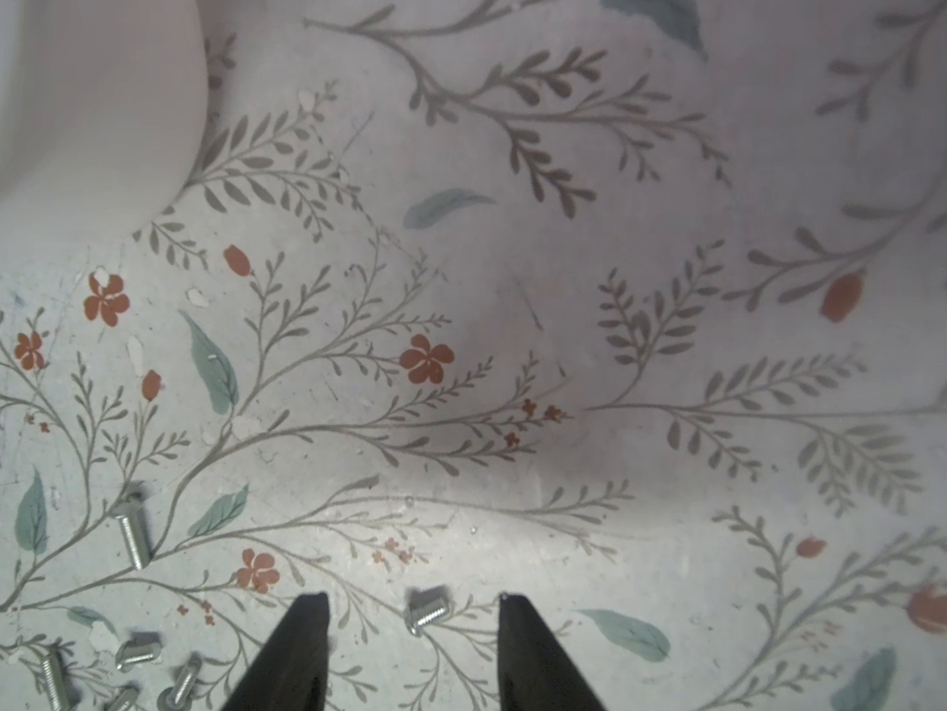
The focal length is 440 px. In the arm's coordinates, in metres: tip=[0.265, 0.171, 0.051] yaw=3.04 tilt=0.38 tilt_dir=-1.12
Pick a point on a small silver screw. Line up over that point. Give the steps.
Small silver screw: at (174, 698)
Where the gripper would land: (440, 528)
Offset right in the picture ≈ -0.092 m
Offset up in the picture ≈ -0.066 m
Picture right, in the arm's axes = (cos(yaw), sin(yaw)) = (cos(3.04), sin(3.04)) = (-0.995, 0.101)
Picture up, in the arm's axes = (-sin(yaw), cos(yaw)) = (-0.101, -0.995)
Move = offset right × picture right + offset up × picture up = -0.092 × (-0.995, 0.101) + (-0.066) × (-0.101, -0.995) = (0.098, 0.056) m
New position = tip + move = (0.265, 0.171) + (0.098, 0.056) = (0.363, 0.227) m
Length of the move = √(0.098² + 0.056²) = 0.113 m
Lined up before the move (within 0.02 m)? 0.113 ≥ 0.02, so no
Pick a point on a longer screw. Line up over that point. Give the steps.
Longer screw: at (51, 663)
Where the gripper would land: (440, 528)
Offset right in the picture ≈ -0.146 m
Offset up in the picture ≈ -0.063 m
Picture right, in the arm's axes = (cos(yaw), sin(yaw)) = (cos(3.04), sin(3.04)) = (-0.995, 0.101)
Picture up, in the arm's axes = (-sin(yaw), cos(yaw)) = (-0.101, -0.995)
Move = offset right × picture right + offset up × picture up = -0.146 × (-0.995, 0.101) + (-0.063) × (-0.101, -0.995) = (0.152, 0.048) m
New position = tip + move = (0.265, 0.171) + (0.152, 0.048) = (0.417, 0.219) m
Length of the move = √(0.152² + 0.048²) = 0.159 m
Lined up before the move (within 0.02 m)? 0.159 ≥ 0.02, so no
